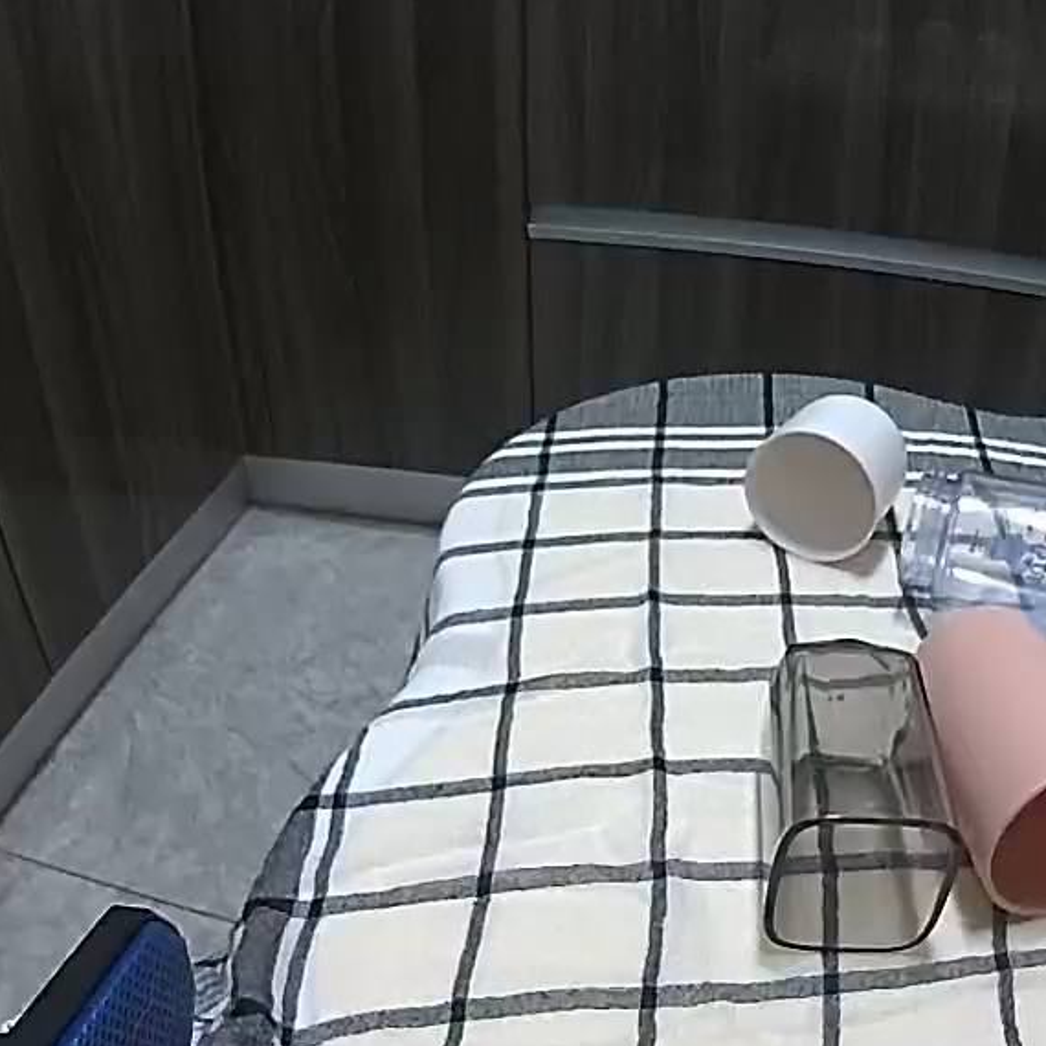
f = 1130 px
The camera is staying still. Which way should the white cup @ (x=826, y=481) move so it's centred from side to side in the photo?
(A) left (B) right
A
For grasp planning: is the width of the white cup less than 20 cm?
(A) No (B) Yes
B
